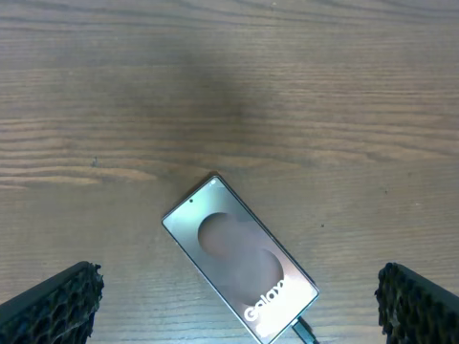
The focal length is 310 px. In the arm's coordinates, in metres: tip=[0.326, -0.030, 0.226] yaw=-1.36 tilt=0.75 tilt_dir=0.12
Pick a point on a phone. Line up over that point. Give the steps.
Phone: at (253, 273)
Going straight down, the gripper lands at: (221, 269)
Error right in the picture: about 0.033 m
Error up in the picture: about -0.004 m
Picture right, in the arm's axes = (cos(yaw), sin(yaw)) = (cos(-1.36), sin(-1.36)) = (0.209, -0.978)
Picture up, in the arm's axes = (-sin(yaw), cos(yaw)) = (0.978, 0.209)
Move = error right * picture right + error up * picture up = 0.033 * (0.209, -0.978) + (-0.004) * (0.978, 0.209) = (0.003, -0.033) m
Target = tip + move = (0.326, -0.030) + (0.003, -0.033) = (0.329, -0.063) m
Distance to move = sqrt(0.003^2 + (-0.033)^2) = 0.033 m
Lined up before moving (within 0.02 m)? 0.033 >= 0.02, so no
